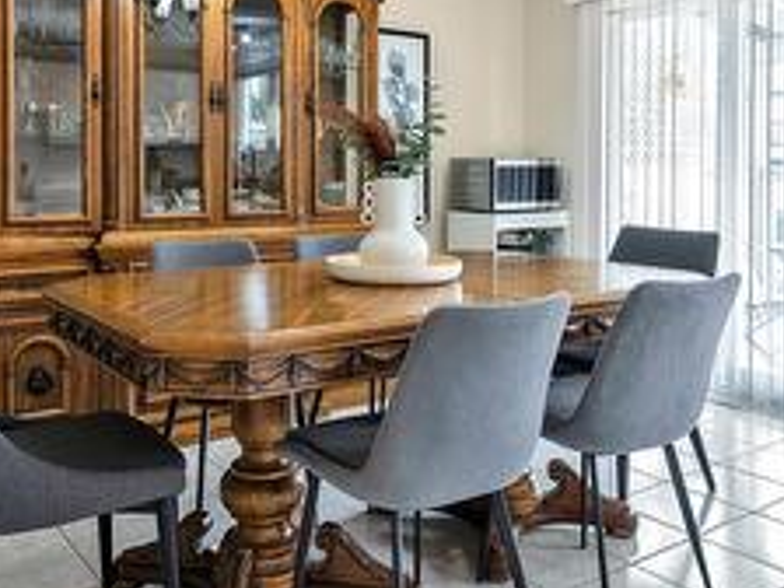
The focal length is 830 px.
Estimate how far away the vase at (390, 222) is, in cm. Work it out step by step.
Edges: (395, 177), (395, 268)
Actual span ≈ 26.3 cm
Apparent span = 268 − 177 = 91 px
Depth = focal length × actual span ÷ apparent span = 830 × 26.3 ÷ 91 = 239.9 cm
